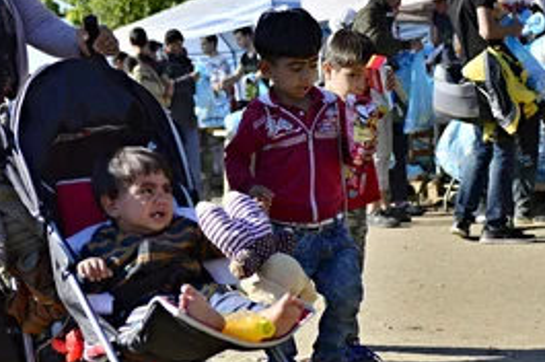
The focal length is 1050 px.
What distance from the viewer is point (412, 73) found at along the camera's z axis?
1086 cm

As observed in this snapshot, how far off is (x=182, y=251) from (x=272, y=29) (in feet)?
3.78

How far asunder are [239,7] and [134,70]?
4.48 meters

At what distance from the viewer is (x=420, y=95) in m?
11.0

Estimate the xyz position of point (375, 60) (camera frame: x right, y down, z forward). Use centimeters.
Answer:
(83, -98, 861)

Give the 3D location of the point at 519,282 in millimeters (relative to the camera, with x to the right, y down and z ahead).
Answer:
(1552, 642, 6766)

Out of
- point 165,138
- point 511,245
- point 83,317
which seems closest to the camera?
point 83,317

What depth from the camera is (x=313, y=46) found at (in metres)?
4.17

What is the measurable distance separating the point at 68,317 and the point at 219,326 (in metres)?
0.80

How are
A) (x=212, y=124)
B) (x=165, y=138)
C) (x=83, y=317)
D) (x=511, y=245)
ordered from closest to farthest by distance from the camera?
(x=83, y=317) → (x=165, y=138) → (x=511, y=245) → (x=212, y=124)

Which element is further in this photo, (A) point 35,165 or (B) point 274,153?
(B) point 274,153

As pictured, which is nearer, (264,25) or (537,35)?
(264,25)

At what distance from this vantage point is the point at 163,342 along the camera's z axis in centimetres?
298

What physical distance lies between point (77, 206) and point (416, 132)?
887 cm

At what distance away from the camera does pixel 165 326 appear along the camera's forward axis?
2.94 meters

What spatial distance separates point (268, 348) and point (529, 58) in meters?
5.64

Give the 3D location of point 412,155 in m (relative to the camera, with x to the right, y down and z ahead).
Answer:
(1.59, -0.30, 12.13)

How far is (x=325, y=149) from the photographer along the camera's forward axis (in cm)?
440

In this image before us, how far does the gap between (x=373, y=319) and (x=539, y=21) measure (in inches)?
163

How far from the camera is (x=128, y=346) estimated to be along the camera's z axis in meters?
3.02

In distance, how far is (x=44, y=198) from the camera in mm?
3369

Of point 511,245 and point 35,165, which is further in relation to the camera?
point 511,245

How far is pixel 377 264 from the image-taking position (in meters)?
7.77
